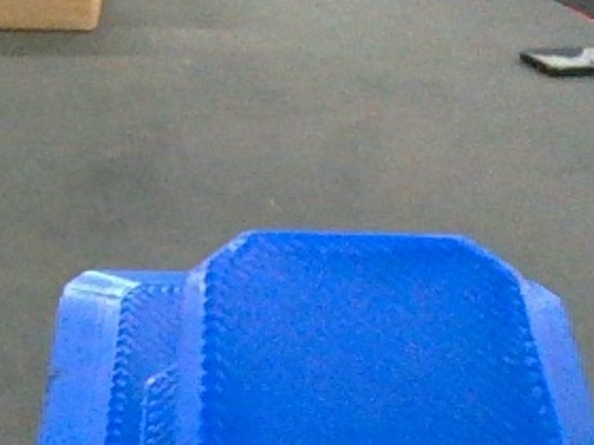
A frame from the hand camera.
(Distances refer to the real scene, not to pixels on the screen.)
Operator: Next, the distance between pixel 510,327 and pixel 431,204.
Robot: 66 cm
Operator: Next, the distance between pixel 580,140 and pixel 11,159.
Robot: 56 cm
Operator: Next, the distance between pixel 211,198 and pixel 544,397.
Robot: 64 cm
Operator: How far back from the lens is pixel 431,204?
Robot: 73 cm
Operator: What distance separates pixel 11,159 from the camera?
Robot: 74 cm
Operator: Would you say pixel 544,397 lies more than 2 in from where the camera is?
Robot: yes
